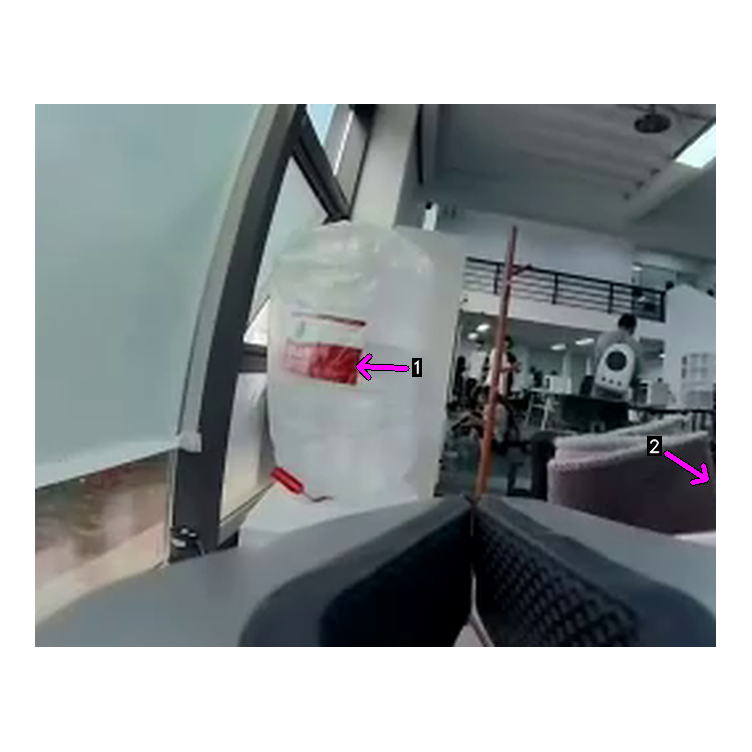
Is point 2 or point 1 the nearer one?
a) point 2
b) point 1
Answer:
a) point 2
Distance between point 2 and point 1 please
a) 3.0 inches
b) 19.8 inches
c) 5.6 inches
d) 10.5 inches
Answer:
b) 19.8 inches
